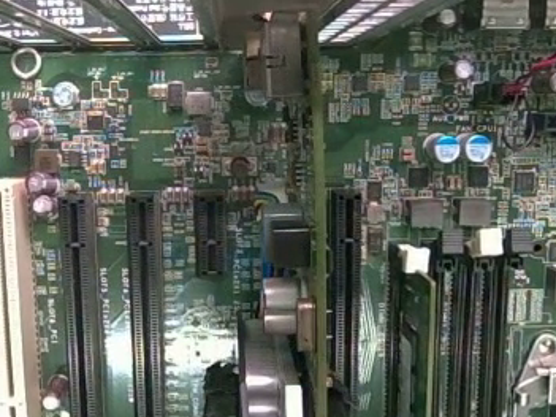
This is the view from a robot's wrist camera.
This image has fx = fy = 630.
What depth would a depth sensor at the camera report for the point at [529, 133]? [cm]
19.5
Quick one: depth of the motherboard at [160, 124]? [cm]
18.8
does the camera sit more than 33 cm from the point at [216, 351]
No
If you stretched a string from the point at [10, 187] straight to the motherboard at [160, 124], how long would it be? [cm]
4.8
What's the distance to the point at [415, 244] from the camera position? [cm]
19.9
